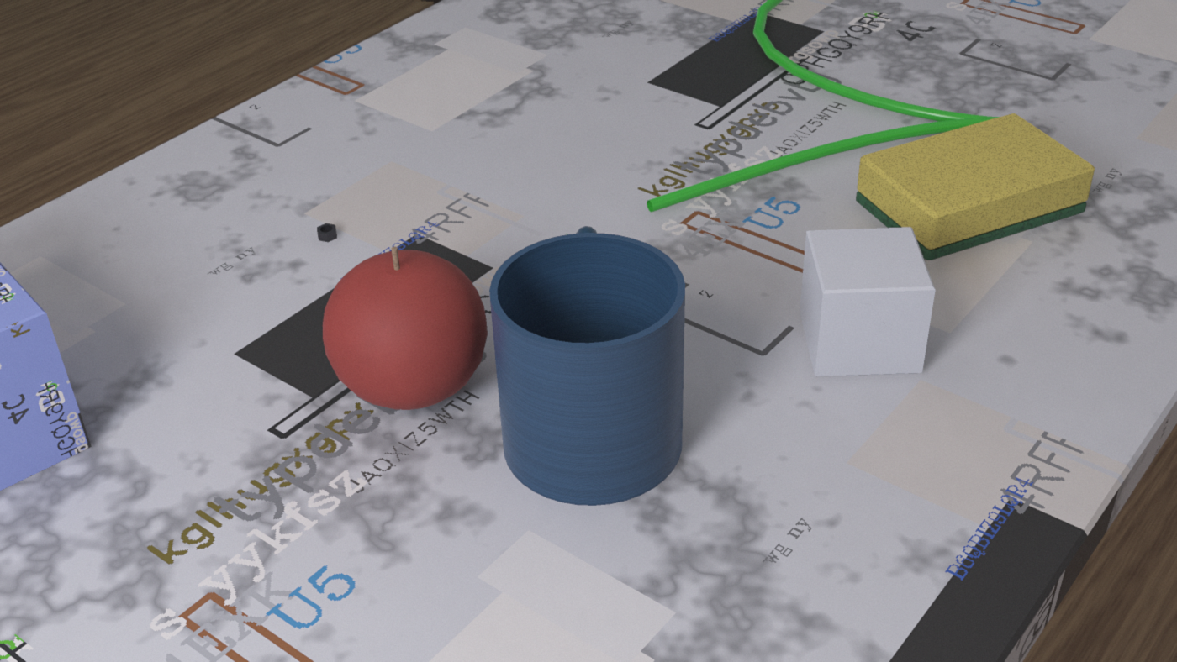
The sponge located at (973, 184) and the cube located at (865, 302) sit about 14 centimeters from each other.
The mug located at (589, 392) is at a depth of 51 centimeters.
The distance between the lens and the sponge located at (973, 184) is 68 centimeters.
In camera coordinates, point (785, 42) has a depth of 88 centimeters.
